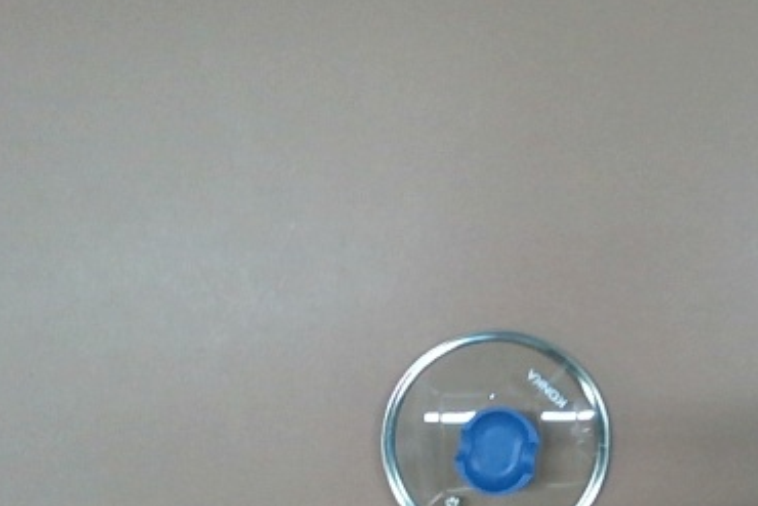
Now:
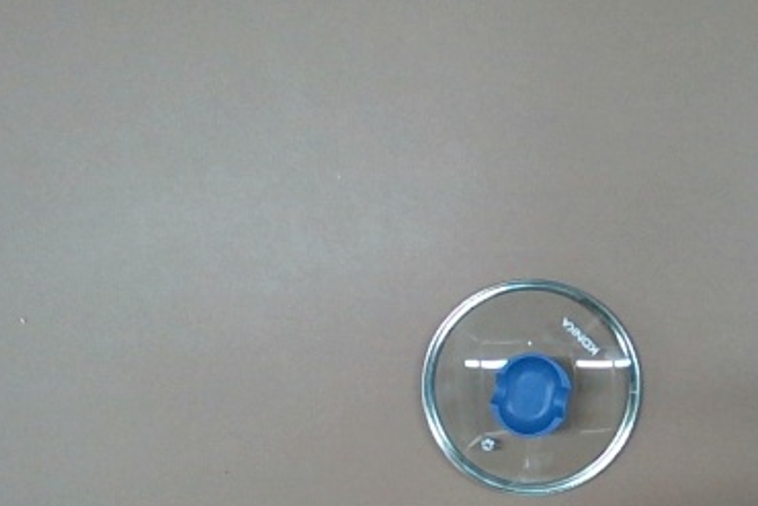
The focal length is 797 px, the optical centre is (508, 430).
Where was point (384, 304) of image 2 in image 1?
[340, 357]
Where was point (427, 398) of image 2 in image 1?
[386, 455]
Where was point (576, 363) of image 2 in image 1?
[542, 416]
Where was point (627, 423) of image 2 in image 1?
[597, 477]
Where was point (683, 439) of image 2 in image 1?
[653, 492]
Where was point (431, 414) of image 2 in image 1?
[391, 472]
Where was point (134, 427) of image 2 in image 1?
[69, 491]
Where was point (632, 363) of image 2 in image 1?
[599, 415]
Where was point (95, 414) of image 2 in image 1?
[26, 478]
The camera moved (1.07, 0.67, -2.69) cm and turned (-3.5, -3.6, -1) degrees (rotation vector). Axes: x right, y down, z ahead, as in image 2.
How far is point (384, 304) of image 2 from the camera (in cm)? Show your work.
Match in image 1: (340, 357)
Lens distortion: small
Without the rotation = (340, 357) rotated by (3.5, 3.6, 1) degrees = (392, 306)
Disparity in x = 392 - 384 = 8 px, too small to triangulate
Estimated depth ≈ 63.1 cm
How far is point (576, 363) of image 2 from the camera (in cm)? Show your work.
Match in image 1: (542, 416)
Lens distortion: small
Without the rotation = (542, 416) rotated by (3.5, 3.6, 1) degrees = (593, 368)
Disparity in x = 593 - 576 = 17 px
Pixels from centre = 593 - 508 = 85 px
Depth = (focal length × move right - pixels from centre × move ahead) / disparity = (797 × 1.07 - 85 × (-2.69)) / 17 = (852.79 - (-228.65)) / 17 = 1081.44 / 17 = 63.6 cm
